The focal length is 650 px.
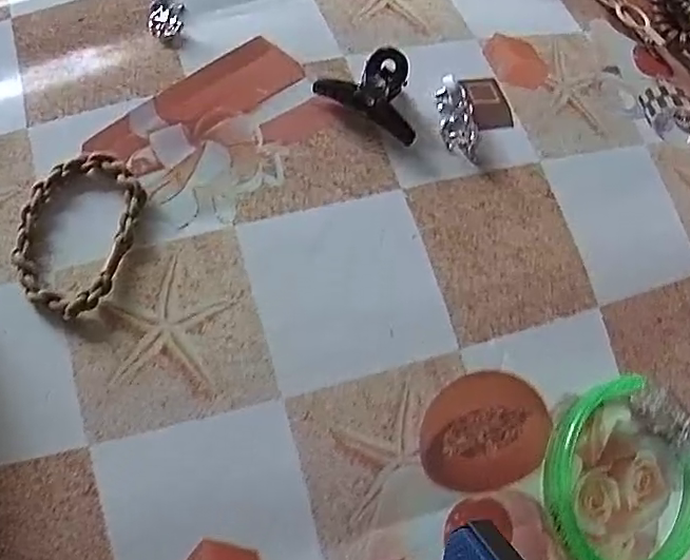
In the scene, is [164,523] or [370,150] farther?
[370,150]

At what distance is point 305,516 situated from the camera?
0.664 feet

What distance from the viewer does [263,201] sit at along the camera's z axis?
236 mm

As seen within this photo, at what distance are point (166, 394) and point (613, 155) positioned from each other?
0.22m

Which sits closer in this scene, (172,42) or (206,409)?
(206,409)

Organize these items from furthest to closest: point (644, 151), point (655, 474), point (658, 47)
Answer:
1. point (658, 47)
2. point (644, 151)
3. point (655, 474)

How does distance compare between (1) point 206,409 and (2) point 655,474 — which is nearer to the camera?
(1) point 206,409

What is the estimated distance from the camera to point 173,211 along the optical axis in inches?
9.00

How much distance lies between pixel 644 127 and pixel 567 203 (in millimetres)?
73

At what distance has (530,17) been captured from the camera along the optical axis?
11.66 inches

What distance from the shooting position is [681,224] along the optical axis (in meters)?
0.27

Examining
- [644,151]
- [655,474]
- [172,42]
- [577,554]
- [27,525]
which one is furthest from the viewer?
[644,151]

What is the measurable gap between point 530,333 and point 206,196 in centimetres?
13.0

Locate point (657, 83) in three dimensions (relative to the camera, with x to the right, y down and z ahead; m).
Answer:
(0.167, -0.101, 0.301)

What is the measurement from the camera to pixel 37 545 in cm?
18.1

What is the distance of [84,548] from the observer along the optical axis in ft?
0.60

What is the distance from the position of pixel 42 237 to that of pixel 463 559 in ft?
0.60

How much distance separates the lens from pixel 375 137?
10.01 inches

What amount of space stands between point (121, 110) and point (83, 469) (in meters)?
0.14

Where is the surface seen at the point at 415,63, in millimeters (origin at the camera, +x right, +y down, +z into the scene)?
(34, -92, 271)

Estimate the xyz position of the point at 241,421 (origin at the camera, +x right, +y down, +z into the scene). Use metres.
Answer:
(-0.033, 0.046, 0.208)

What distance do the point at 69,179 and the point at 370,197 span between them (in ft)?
0.37

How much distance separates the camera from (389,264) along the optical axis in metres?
0.24
